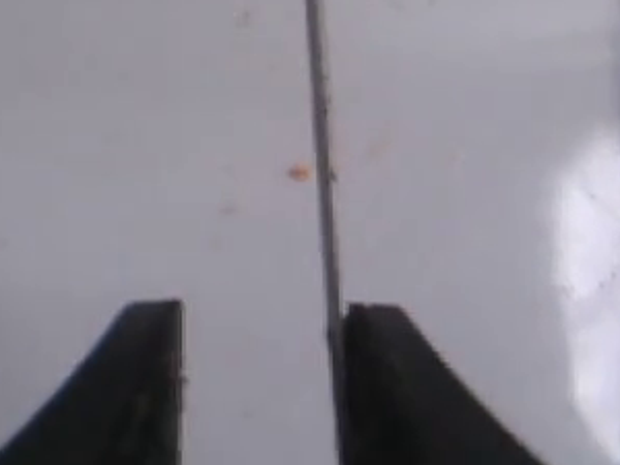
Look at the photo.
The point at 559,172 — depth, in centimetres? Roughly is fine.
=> Close to 19 centimetres.
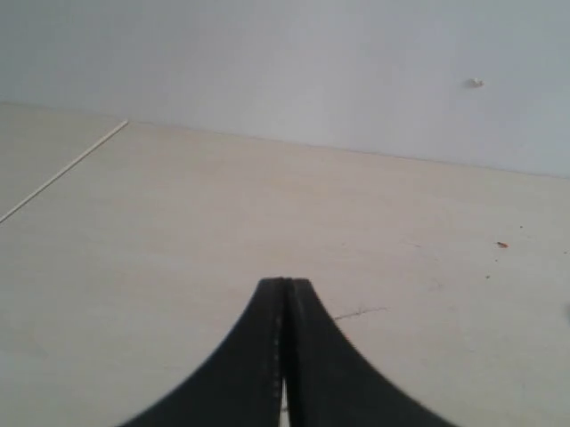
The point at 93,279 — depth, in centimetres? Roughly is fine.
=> Close to 40 centimetres.
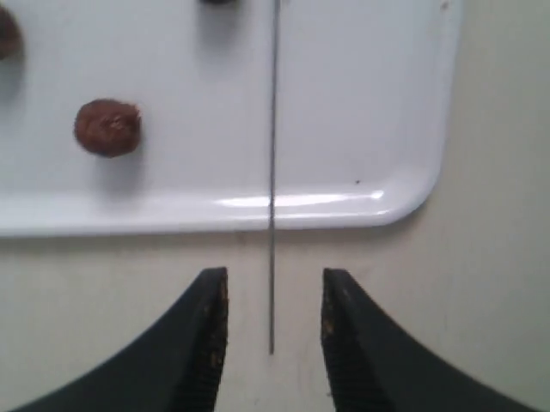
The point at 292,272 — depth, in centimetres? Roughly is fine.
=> Close to 23 centimetres.
